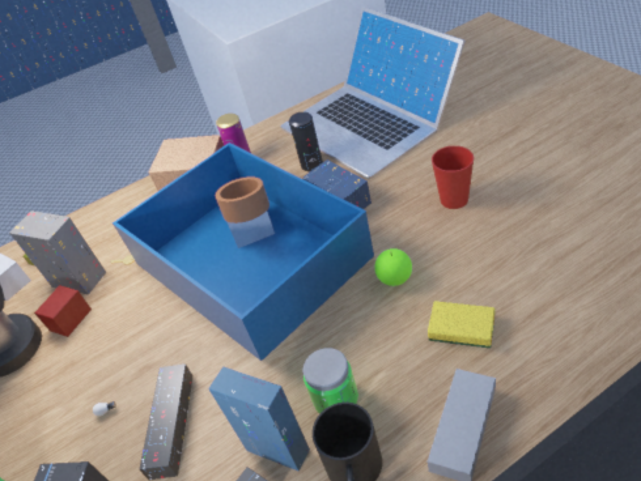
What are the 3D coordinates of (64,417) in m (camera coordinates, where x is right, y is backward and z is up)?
(-0.429, -1.040, -0.299)

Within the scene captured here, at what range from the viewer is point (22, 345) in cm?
112.8

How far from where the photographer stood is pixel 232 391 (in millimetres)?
789

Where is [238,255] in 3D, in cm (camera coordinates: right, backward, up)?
(-16.5, -123.4, -3.1)

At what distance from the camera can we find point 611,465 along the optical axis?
0.922 metres

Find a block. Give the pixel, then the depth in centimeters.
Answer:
(8, 275), 125.9 centimeters

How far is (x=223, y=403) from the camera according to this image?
0.816 meters

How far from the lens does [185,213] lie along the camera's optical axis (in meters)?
1.305

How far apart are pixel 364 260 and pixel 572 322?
15.35 inches

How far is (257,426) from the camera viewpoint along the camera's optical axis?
823 millimetres

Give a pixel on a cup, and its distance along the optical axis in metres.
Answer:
(457, 181), 1.148 metres

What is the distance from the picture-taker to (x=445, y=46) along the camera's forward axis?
4.422 feet

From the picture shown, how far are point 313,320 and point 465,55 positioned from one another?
0.948 metres

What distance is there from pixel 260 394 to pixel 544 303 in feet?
1.719

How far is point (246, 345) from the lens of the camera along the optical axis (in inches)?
41.11

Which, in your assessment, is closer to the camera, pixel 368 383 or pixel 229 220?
pixel 368 383

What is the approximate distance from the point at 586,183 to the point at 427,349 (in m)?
0.514
